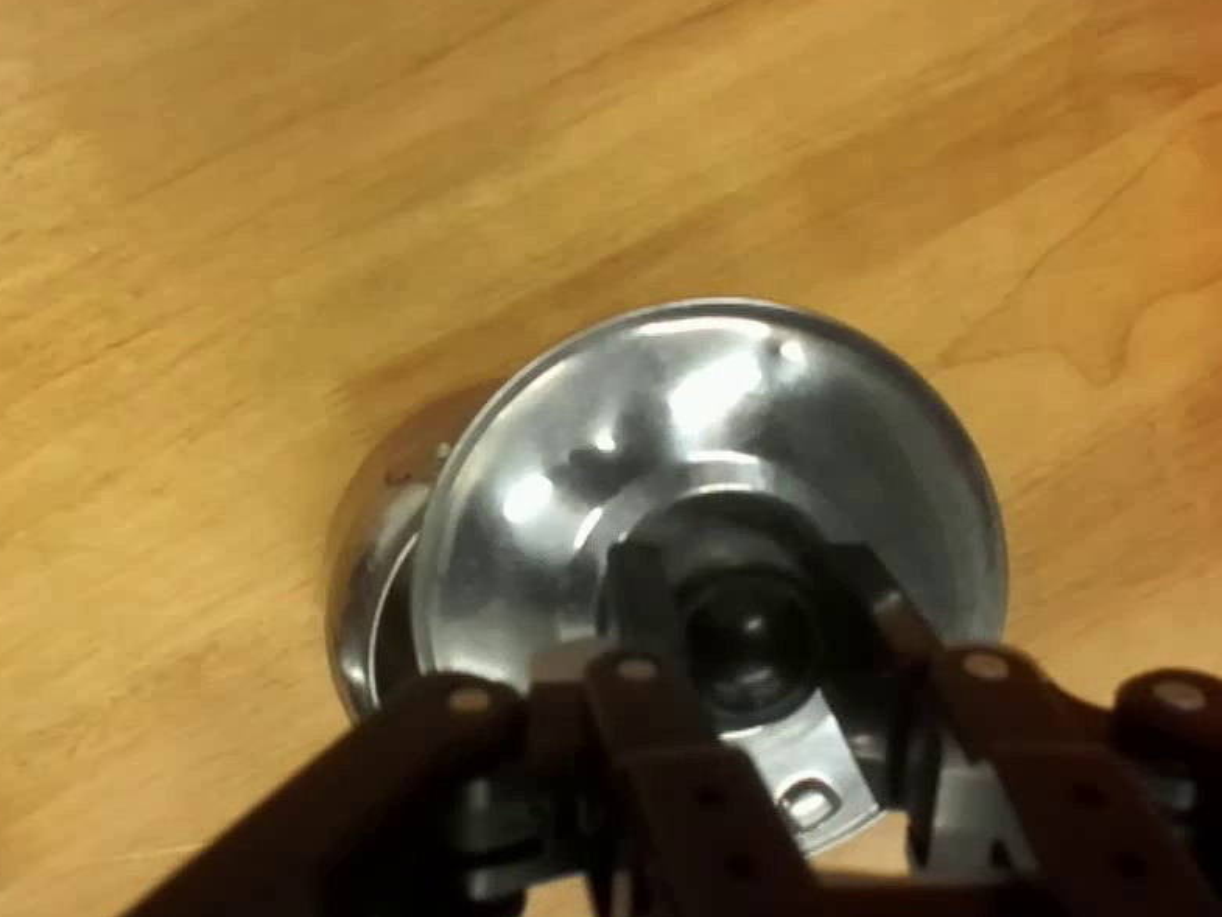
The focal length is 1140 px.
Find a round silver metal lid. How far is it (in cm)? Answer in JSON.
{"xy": [712, 394], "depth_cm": 17.3}
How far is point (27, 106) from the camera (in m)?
0.275
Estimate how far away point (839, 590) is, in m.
0.158
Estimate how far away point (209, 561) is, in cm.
31.3
